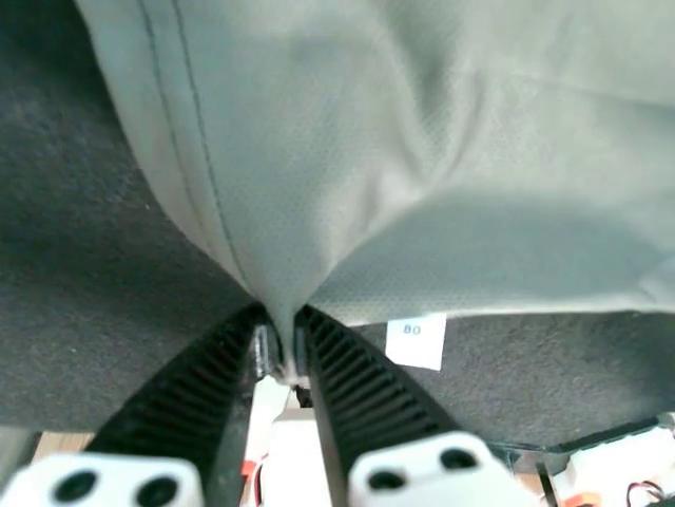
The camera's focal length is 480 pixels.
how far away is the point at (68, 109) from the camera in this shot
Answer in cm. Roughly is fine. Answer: 13 cm
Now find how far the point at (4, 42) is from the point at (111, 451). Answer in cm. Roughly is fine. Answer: 10 cm
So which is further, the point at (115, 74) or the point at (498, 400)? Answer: the point at (498, 400)
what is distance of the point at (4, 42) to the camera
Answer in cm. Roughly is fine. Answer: 12 cm
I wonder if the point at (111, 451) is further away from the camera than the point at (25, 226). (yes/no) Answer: no
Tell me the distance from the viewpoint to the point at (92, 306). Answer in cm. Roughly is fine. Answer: 17 cm
